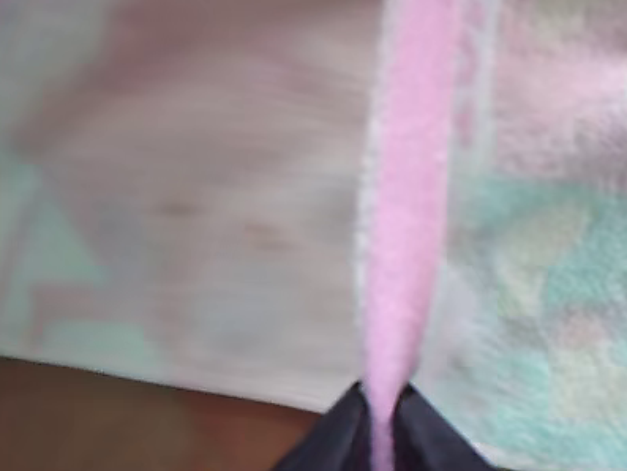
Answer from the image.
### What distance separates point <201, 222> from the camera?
~239 mm

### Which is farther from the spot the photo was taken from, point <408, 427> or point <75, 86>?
Point <75, 86>

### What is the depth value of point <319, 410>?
~233 mm

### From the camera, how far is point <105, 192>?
~243 mm

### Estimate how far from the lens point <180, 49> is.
~239 mm

